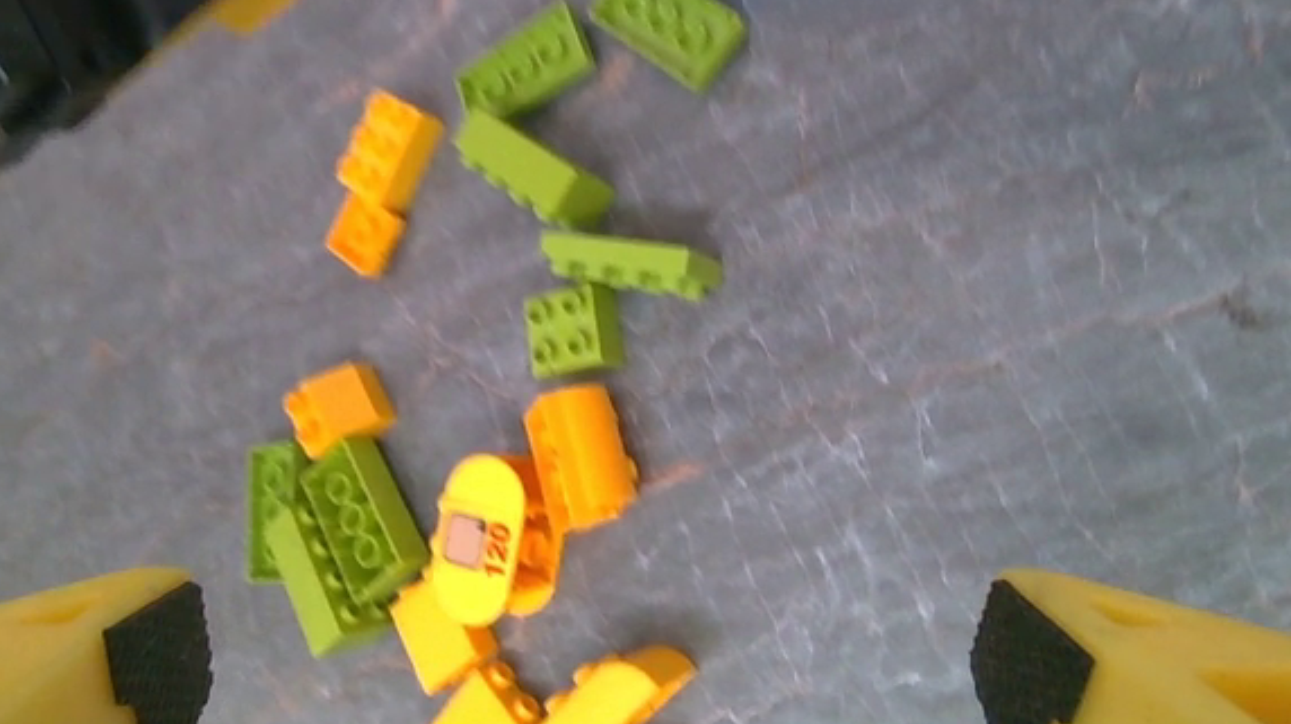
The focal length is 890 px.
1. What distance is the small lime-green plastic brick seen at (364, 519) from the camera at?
About 37.7 centimetres from the camera.
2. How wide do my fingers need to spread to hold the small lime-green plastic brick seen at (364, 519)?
It's about 3.9 centimetres across.
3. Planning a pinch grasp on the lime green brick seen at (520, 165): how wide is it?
I'd put it at 2.6 centimetres.
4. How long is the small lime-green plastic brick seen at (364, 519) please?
Maybe 6.8 centimetres.
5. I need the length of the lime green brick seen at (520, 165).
I'd guess 7.0 centimetres.
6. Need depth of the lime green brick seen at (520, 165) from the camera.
It's 35.5 centimetres away.
